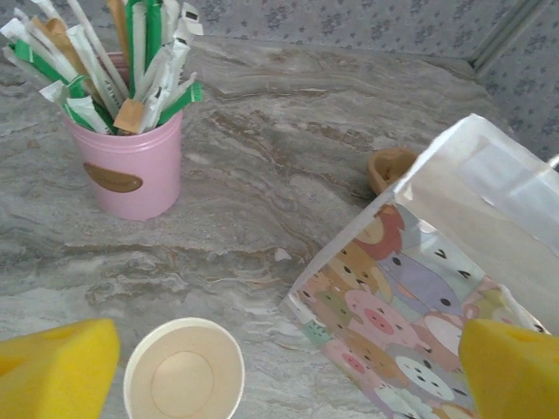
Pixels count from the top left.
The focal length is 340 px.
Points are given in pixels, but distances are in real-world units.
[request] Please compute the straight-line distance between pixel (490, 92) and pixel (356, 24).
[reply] 413 mm
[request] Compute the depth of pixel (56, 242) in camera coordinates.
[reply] 379 mm
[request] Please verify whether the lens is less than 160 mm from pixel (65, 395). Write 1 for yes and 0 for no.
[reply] 1
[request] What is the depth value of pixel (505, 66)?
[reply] 812 mm
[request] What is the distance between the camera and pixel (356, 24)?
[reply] 691 mm
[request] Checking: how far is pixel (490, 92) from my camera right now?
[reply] 853 mm
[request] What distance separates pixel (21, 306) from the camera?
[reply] 341 mm
